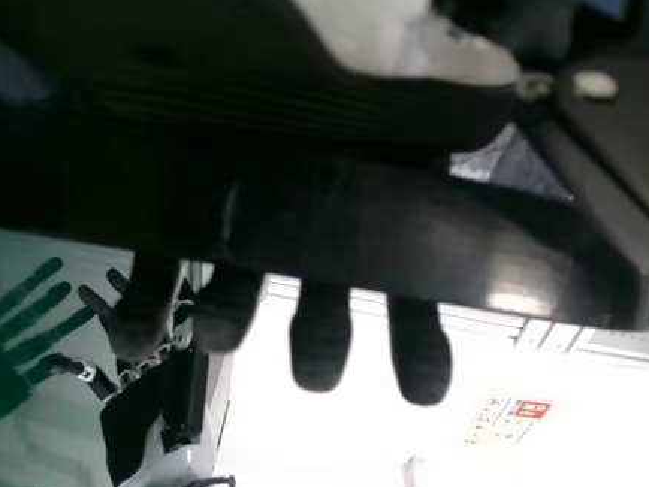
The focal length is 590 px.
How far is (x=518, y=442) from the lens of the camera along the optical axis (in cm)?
100.3

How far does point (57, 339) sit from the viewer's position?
317mm

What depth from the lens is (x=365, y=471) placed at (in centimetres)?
106.2

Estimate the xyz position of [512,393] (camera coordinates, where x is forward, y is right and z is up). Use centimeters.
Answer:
(93.5, 31.6, -25.0)

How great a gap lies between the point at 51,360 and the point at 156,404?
6.6 centimetres

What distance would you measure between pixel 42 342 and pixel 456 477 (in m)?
0.95

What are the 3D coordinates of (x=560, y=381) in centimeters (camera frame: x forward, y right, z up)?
(91.4, 39.3, -22.7)

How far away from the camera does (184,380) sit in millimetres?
305

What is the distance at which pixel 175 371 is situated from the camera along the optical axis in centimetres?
30.9

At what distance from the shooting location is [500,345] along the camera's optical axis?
875mm

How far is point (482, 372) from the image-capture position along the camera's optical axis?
3.002 feet

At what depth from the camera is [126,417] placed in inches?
12.93

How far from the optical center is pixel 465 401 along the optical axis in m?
0.95

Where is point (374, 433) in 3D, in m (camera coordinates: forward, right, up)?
(1.013, 0.091, -0.340)

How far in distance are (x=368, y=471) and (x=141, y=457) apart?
847 millimetres

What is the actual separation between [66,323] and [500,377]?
75.3 centimetres
